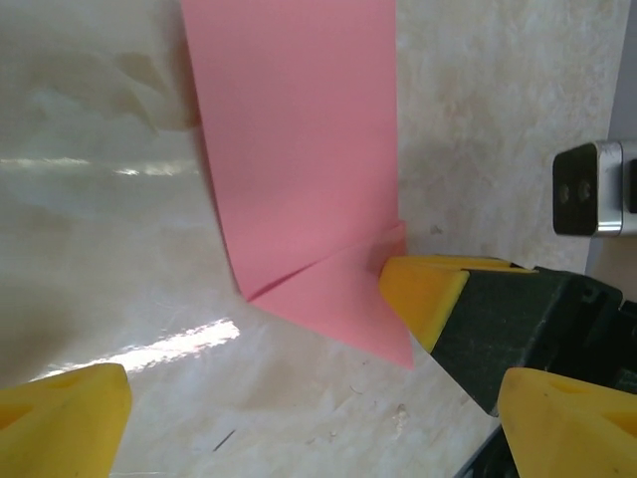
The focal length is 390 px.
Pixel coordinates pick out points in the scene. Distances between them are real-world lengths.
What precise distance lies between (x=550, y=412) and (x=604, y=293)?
0.08 metres

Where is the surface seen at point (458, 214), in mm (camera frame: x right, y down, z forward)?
(93, -18, 248)

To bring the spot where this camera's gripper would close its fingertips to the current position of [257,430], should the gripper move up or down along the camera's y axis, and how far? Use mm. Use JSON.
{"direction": "down", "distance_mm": 42}

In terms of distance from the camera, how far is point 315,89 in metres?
0.15

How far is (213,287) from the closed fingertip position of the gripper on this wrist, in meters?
0.06

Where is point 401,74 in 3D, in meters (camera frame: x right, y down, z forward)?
(0.042, -0.079, 0.184)

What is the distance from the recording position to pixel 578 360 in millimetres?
137

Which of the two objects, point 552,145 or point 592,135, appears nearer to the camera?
point 552,145

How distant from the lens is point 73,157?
9.8cm

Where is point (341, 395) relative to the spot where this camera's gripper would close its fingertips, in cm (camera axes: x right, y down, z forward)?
(1.4, 4.2, 10.1)

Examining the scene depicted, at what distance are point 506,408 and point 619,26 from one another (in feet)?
1.86

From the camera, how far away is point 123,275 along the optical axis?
0.11 meters

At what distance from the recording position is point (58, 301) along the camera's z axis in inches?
3.97

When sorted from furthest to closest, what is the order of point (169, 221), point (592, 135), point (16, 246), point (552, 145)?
point (592, 135), point (552, 145), point (169, 221), point (16, 246)

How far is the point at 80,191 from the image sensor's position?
0.10 metres

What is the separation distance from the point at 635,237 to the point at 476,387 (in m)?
0.09

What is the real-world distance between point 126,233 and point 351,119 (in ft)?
0.33

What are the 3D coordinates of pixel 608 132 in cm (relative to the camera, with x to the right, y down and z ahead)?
(39.0, -14.4, 51.0)

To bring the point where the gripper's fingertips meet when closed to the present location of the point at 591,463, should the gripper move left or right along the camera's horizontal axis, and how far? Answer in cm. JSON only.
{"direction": "right", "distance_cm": 4.6}

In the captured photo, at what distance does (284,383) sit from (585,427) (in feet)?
0.39

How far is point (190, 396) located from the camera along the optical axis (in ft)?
0.44

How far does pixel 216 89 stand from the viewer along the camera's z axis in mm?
121

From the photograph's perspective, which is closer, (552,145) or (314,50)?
(314,50)

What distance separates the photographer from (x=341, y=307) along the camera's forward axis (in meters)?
0.18

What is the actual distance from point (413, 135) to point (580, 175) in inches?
3.00

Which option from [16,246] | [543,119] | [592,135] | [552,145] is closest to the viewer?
[16,246]

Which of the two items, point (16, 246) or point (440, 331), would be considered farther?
point (440, 331)
